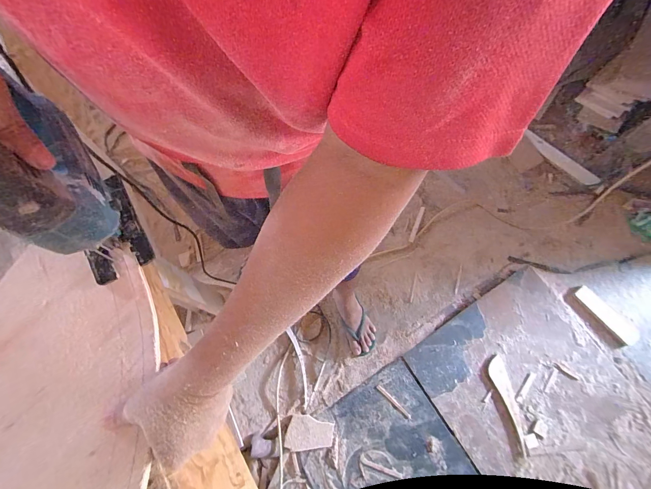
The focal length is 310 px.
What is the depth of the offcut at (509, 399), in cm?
103.5
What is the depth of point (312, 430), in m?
1.012
